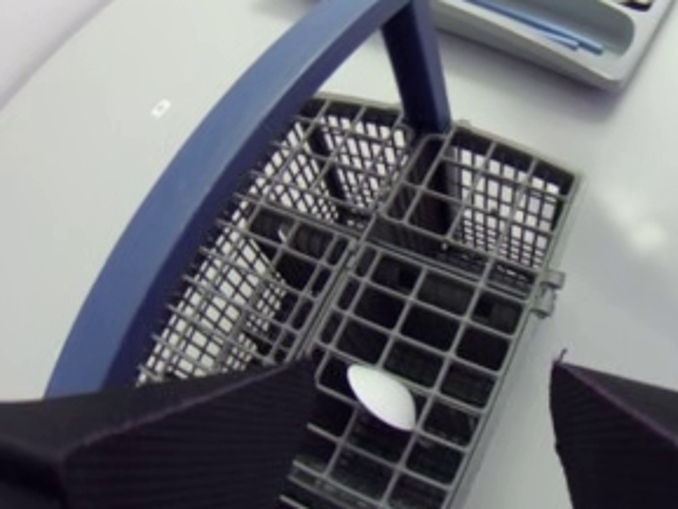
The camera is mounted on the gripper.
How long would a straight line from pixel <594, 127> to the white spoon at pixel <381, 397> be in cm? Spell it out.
twenty-nine centimetres
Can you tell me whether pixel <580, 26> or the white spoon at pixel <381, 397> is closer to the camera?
the white spoon at pixel <381, 397>
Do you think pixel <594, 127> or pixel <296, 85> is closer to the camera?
pixel <296, 85>
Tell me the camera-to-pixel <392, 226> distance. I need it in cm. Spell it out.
twenty-two centimetres
